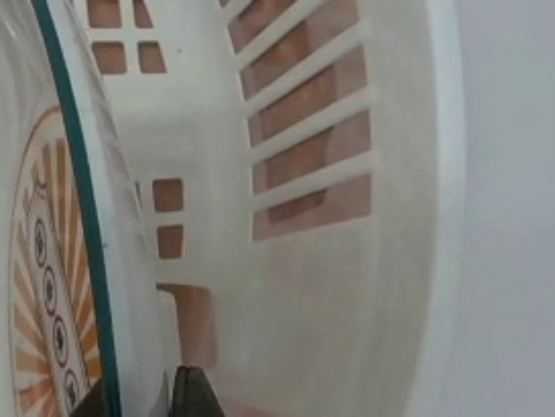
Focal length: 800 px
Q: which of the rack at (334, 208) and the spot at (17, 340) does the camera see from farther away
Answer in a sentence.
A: Of the rack at (334, 208) and the spot at (17, 340), the one farther from the camera is the rack at (334, 208).
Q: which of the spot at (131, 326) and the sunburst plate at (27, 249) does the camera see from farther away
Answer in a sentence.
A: Of the spot at (131, 326) and the sunburst plate at (27, 249), the one farther from the camera is the sunburst plate at (27, 249).
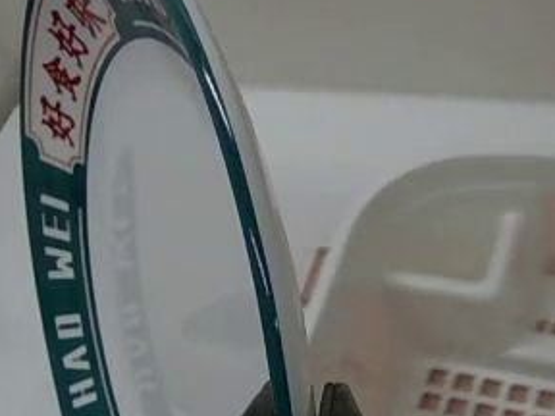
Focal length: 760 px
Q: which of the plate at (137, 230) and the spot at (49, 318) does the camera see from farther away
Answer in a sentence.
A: Of the plate at (137, 230) and the spot at (49, 318), the one farther from the camera is the spot at (49, 318).
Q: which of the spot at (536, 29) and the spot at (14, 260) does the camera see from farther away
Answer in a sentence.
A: Of the spot at (536, 29) and the spot at (14, 260), the one farther from the camera is the spot at (14, 260).
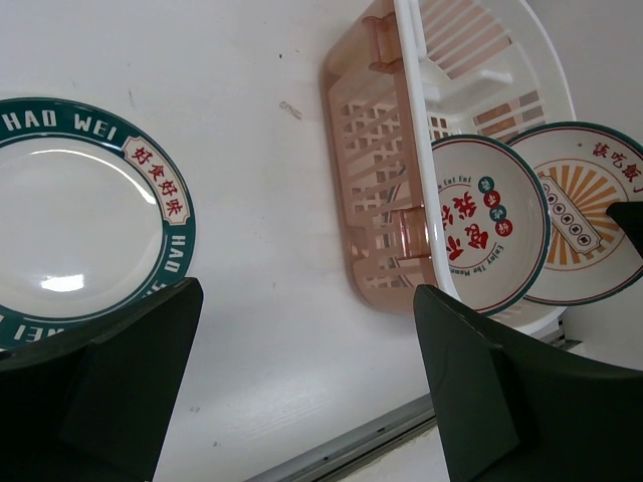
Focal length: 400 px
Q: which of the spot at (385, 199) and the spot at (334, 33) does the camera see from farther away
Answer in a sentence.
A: Of the spot at (385, 199) and the spot at (334, 33), the one farther from the camera is the spot at (334, 33).
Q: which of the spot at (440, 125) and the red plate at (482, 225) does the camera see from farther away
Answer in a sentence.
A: Of the spot at (440, 125) and the red plate at (482, 225), the one farther from the camera is the spot at (440, 125).
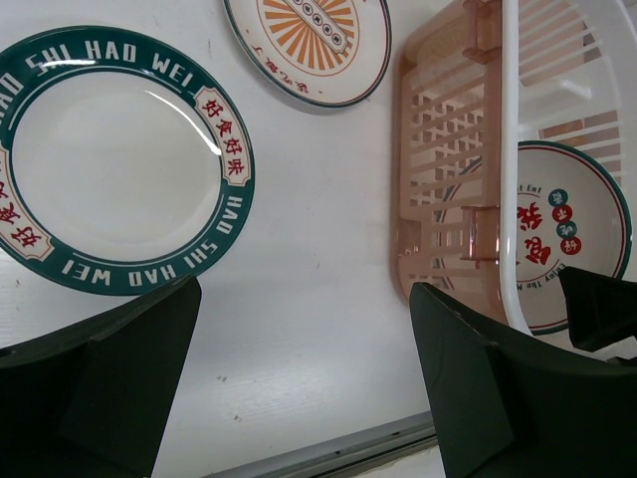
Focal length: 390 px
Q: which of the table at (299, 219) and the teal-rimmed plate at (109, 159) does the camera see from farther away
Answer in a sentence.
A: Of the table at (299, 219) and the teal-rimmed plate at (109, 159), the one farther from the camera is the table.
